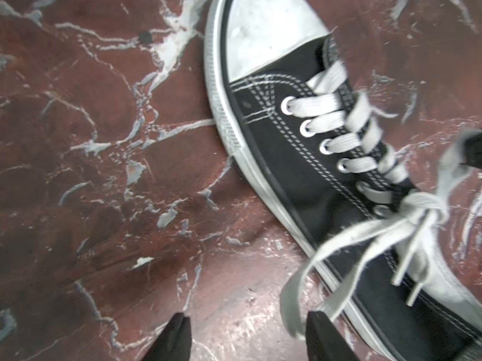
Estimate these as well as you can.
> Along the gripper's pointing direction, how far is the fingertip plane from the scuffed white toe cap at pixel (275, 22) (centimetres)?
Roughly 9.8 centimetres.
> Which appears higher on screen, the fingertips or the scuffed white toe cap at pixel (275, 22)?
The scuffed white toe cap at pixel (275, 22).
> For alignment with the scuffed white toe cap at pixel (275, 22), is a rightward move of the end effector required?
Yes.
